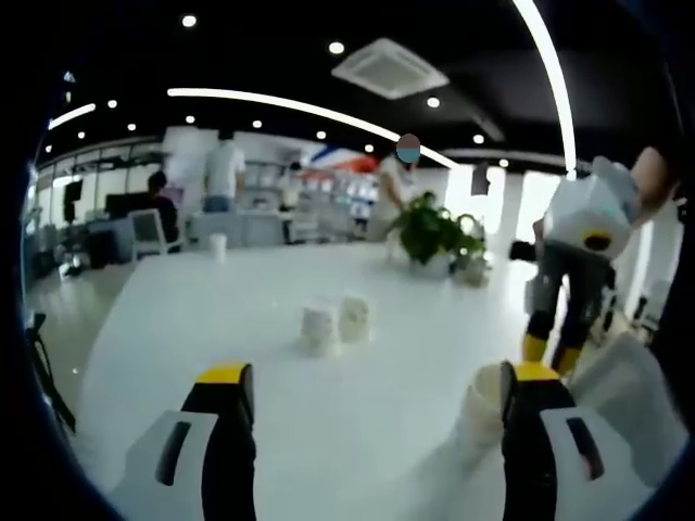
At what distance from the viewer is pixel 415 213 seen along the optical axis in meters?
0.811

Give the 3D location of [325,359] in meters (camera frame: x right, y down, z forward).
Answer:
(-0.074, 0.150, 0.346)

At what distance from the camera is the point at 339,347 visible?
1.259ft

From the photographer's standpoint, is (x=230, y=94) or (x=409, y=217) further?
(x=230, y=94)

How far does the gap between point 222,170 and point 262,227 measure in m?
1.377

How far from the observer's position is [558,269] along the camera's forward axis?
156mm

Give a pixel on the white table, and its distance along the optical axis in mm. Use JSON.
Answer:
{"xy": [358, 423], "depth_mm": 231}

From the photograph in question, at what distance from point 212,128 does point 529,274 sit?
552.5 cm

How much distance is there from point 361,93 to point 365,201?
2958 mm

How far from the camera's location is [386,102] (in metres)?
3.204

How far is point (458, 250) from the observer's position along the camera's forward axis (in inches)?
33.27

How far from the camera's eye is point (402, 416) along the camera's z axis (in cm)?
24.8

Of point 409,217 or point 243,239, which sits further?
point 243,239

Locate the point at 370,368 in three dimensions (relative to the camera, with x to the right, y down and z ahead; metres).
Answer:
(0.000, 0.161, 0.341)

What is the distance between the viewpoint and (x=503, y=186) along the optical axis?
463.3cm

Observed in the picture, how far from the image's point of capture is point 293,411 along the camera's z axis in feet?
0.759

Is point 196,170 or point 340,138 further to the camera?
point 340,138

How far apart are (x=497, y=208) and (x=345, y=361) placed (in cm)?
559.8
